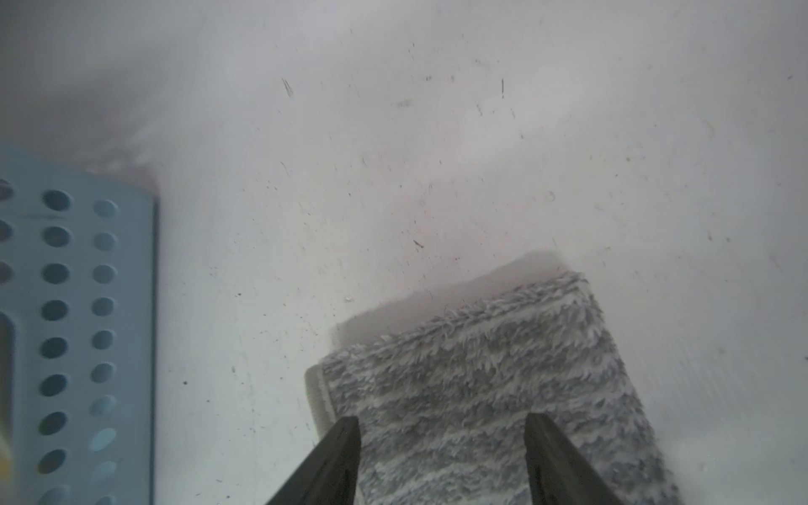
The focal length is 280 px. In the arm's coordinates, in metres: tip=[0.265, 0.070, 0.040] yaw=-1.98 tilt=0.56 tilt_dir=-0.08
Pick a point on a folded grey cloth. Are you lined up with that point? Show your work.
Folded grey cloth: at (480, 372)
Spot straight below the gripper: (429, 393)
Error right in the image ≈ 0.021 m
Error up in the image ≈ 0.010 m
Image right, in the arm's axes = (cos(yaw), sin(yaw)) = (cos(-1.98), sin(-1.98)) = (-0.398, -0.917)
Image up, in the arm's axes = (-sin(yaw), cos(yaw)) = (0.917, -0.398)
Move = error right × image right + error up × image up = 0.021 × (-0.398, -0.917) + 0.010 × (0.917, -0.398) = (0.001, -0.023) m
New position = tip + move = (0.265, 0.070) + (0.001, -0.023) = (0.266, 0.047) m
Distance to move = √(0.001² + (-0.023)²) = 0.023 m
Lined up (within 0.02 m)? 0.023 ≥ 0.02, so no
